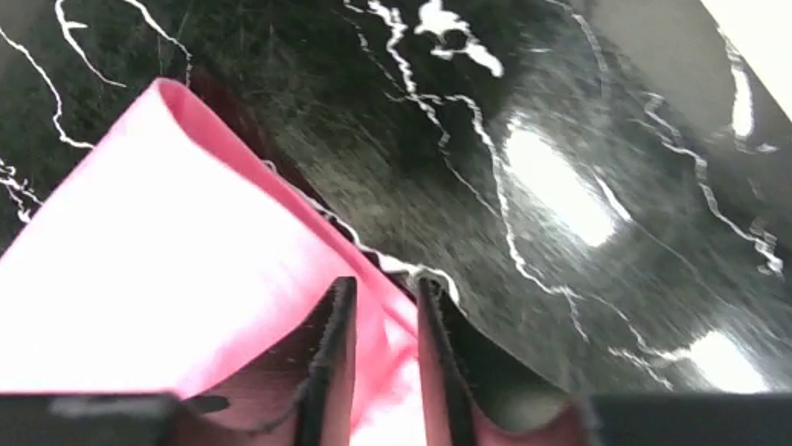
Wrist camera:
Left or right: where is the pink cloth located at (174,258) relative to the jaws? Left
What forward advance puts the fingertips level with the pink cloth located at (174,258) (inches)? 0.8 inches
